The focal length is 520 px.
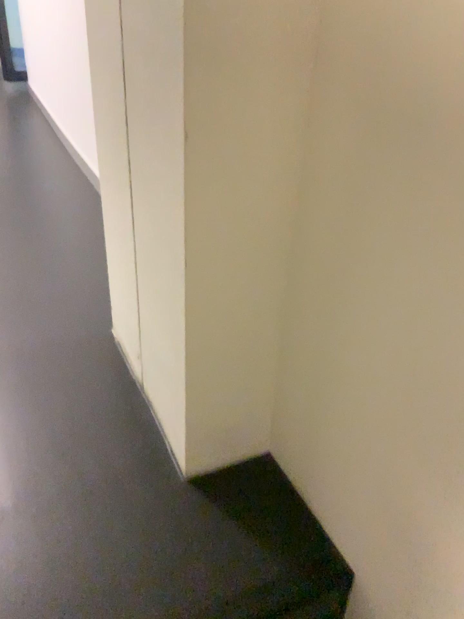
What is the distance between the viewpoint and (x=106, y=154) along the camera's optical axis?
103 centimetres

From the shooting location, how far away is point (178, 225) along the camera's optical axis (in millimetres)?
765

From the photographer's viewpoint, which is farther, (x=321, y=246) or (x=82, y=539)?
(x=82, y=539)

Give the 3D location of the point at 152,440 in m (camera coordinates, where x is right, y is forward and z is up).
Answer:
(-0.17, 1.09, -0.29)

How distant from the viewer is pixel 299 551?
35.4 inches

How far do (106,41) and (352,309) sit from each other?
0.65 m

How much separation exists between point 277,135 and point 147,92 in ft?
0.71

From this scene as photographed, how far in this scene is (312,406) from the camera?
884mm

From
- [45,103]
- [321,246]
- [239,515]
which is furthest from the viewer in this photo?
[45,103]

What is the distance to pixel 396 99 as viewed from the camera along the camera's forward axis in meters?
0.58

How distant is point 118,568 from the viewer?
0.86 meters

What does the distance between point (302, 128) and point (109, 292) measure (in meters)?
0.91

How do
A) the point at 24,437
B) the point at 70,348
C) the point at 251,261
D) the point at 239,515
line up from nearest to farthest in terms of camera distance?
the point at 251,261
the point at 239,515
the point at 24,437
the point at 70,348

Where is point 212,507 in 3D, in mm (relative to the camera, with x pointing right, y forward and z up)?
(-34, 966, -382)

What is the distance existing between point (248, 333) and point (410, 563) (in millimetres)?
415

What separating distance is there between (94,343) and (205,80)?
91 centimetres

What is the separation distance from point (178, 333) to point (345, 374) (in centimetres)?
28

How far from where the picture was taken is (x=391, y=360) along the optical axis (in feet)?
2.20

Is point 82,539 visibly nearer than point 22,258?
Yes

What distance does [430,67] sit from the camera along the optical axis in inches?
21.0

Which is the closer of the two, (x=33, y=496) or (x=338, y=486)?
(x=338, y=486)

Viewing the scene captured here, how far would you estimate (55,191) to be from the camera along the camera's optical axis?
2.47m

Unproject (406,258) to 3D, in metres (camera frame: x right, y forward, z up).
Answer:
(0.21, 0.62, 0.05)
